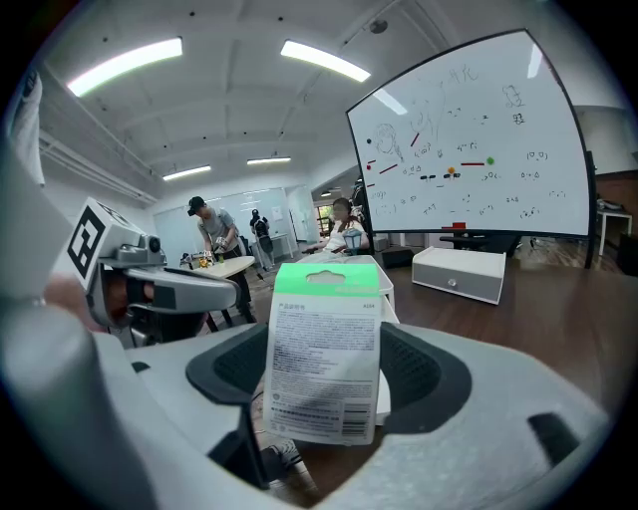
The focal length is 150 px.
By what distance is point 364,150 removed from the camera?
33.66 inches

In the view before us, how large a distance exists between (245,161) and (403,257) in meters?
5.624

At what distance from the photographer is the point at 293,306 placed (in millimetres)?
90

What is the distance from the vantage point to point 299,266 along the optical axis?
9.9cm

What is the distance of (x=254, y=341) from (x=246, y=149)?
18.378 feet

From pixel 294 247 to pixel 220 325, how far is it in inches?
149.87

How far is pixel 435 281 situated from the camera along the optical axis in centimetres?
34.5

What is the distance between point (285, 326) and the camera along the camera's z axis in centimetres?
8.5

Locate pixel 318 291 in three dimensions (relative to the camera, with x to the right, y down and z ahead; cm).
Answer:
(0.0, 2.5, 9.2)

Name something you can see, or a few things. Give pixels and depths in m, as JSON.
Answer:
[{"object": "small package", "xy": [324, 340], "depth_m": 0.080}]

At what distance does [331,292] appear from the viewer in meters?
0.091

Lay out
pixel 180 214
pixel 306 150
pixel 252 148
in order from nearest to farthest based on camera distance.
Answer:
1. pixel 180 214
2. pixel 252 148
3. pixel 306 150

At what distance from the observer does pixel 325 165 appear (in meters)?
4.468

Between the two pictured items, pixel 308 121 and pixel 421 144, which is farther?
pixel 308 121

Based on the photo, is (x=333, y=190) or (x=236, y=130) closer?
(x=236, y=130)

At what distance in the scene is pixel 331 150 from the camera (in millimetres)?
4007

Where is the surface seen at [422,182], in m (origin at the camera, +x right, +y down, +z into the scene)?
(0.530, -0.356, 0.639)

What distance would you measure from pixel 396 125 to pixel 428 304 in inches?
35.39
